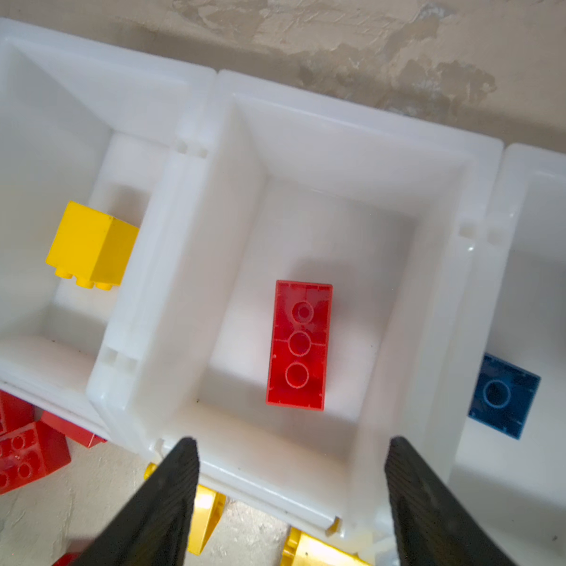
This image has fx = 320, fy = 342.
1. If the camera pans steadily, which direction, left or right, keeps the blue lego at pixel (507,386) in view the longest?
right
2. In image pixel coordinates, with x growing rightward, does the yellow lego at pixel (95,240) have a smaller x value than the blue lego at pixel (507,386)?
yes
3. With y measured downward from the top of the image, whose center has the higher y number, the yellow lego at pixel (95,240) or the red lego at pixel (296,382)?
the red lego
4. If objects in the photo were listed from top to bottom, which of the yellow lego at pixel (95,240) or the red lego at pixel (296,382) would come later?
the red lego
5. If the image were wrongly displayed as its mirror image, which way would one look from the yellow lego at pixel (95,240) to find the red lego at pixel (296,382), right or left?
left
